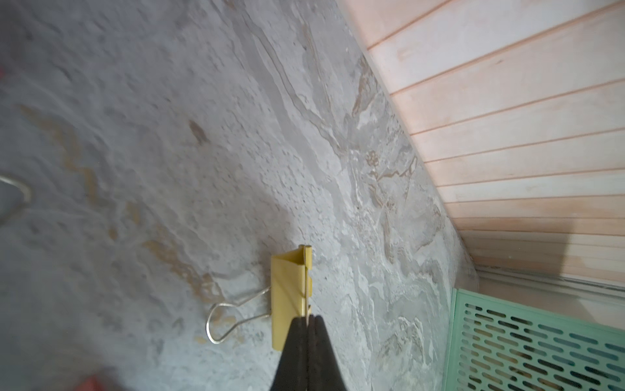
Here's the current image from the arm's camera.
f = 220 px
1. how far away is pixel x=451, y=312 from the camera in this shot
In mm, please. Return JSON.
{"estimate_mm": 420}
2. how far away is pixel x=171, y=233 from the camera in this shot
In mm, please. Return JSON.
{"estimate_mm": 96}
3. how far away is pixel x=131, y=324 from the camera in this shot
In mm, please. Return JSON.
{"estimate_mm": 87}
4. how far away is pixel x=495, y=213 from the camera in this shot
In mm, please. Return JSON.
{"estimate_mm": 429}
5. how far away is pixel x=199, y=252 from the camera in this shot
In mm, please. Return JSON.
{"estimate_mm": 104}
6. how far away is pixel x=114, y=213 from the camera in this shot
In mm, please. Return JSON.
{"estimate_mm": 83}
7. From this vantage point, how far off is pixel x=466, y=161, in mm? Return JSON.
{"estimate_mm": 336}
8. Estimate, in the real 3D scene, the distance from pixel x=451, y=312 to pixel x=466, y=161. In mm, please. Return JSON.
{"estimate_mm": 274}
